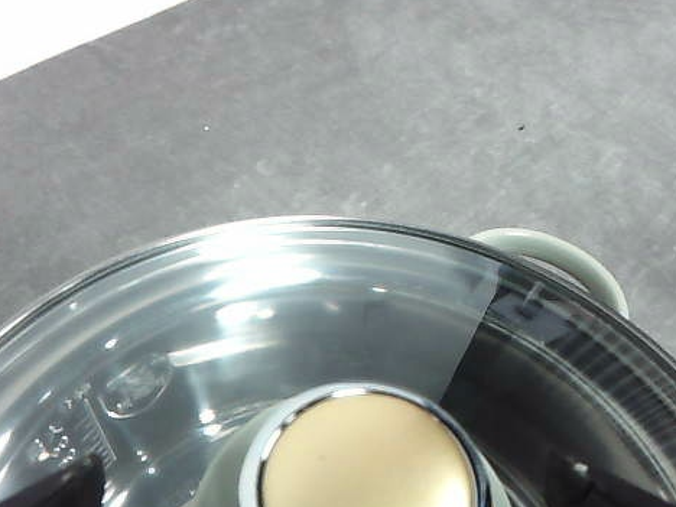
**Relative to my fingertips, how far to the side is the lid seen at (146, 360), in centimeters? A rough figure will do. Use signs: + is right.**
-6

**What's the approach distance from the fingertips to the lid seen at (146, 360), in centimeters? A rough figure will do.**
8

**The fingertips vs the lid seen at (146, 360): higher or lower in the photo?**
lower

